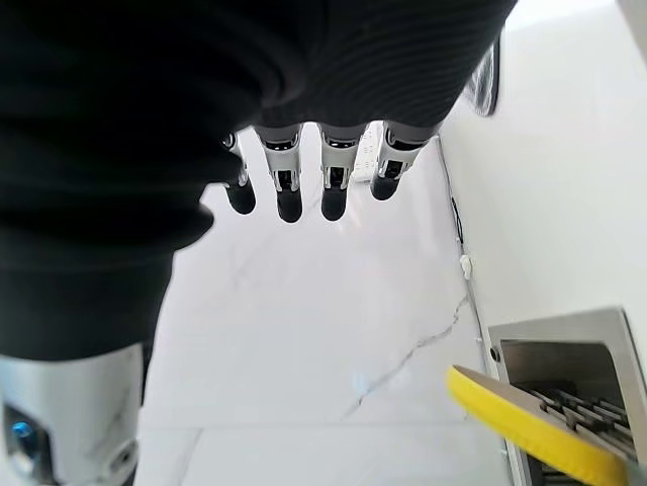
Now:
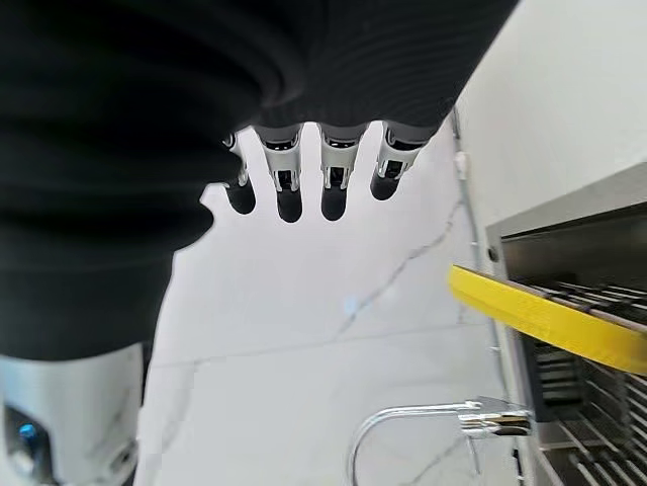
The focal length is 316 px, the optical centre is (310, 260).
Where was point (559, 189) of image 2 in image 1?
[542, 310]
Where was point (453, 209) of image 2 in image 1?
[459, 304]
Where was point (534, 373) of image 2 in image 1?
[539, 483]
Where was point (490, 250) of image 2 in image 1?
[493, 350]
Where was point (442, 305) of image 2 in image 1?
[449, 398]
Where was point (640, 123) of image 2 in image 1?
[589, 277]
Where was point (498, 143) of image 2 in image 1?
[496, 257]
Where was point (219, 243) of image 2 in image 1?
[239, 311]
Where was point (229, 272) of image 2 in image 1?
[245, 341]
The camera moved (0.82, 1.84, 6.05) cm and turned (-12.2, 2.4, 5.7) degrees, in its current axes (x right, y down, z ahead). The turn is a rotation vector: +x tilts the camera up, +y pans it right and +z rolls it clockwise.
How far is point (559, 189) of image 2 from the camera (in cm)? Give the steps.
Match in image 1: (542, 310)
Lens distortion: small
Without the rotation = (542, 310) rotated by (12.2, -2.4, -5.7) degrees = (522, 220)
Shift in x = 522 - 559 = -37 px
Pixels from centre = 522 - 310 = 212 px
Depth = (focal length * move right - pixels from centre * move ahead) / shift = (316 * 0.82 - 212 * 6.05) / (-37) = (259.12 - 1282.6) / (-37) = -1023.48 / (-37) = 27.7 cm
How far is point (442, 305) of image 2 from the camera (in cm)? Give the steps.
Match in image 1: (449, 398)
Lens distortion: small
Without the rotation = (449, 398) rotated by (12.2, -2.4, -5.7) degrees = (434, 310)
Shift in x = 434 - 442 = -8 px, too small to triangulate
Depth: about 65.1 cm
